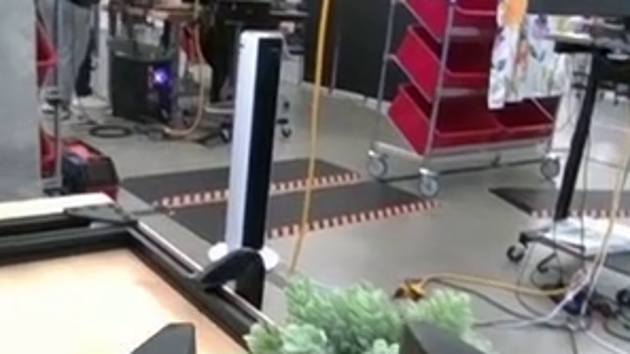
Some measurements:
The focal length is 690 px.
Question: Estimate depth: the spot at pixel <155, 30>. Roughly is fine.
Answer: The range from the camera to the spot at pixel <155, 30> is 5.1 m.

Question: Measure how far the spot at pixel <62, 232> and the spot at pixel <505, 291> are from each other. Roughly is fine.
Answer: The straight-line distance between the spot at pixel <62, 232> and the spot at pixel <505, 291> is 2.6 m.

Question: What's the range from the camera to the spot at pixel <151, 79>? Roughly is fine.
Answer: The camera is separated from the spot at pixel <151, 79> by 5.0 m.

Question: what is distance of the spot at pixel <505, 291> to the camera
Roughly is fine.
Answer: Along the camera's viewing axis, the spot at pixel <505, 291> is 3.0 m out.

